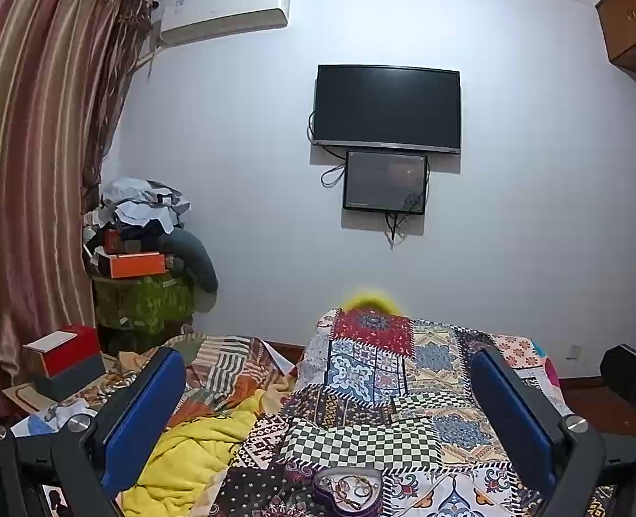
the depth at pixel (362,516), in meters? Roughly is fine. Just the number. 0.34
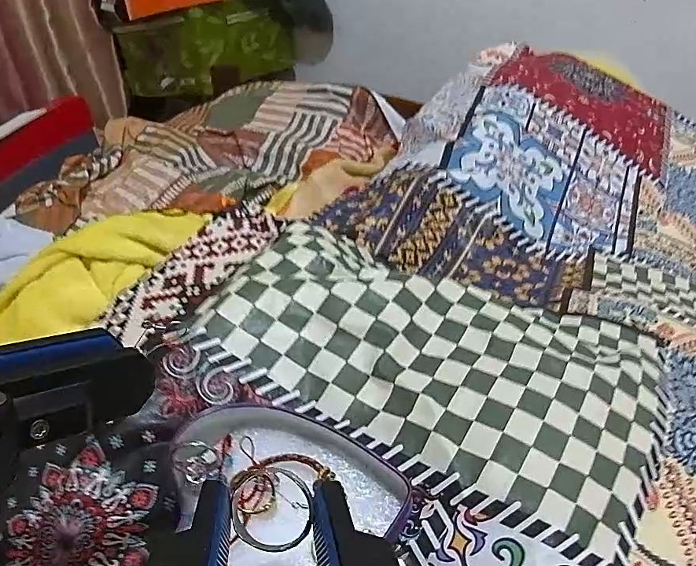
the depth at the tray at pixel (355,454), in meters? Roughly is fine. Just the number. 0.18
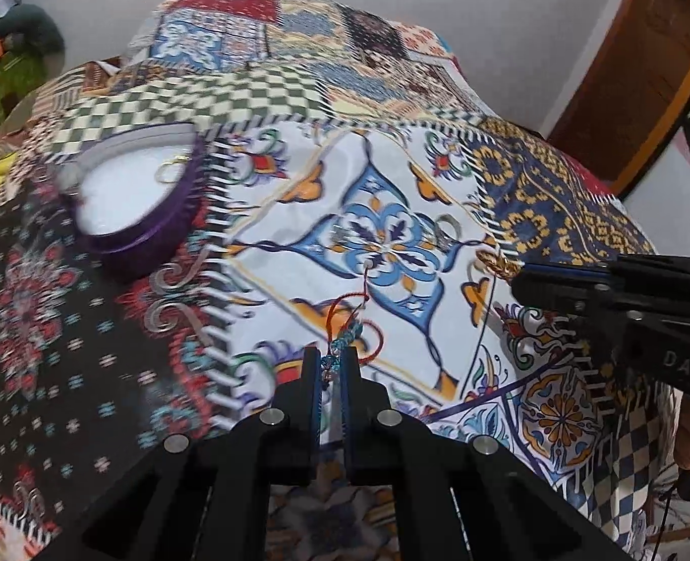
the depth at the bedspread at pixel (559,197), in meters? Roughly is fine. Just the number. 0.21
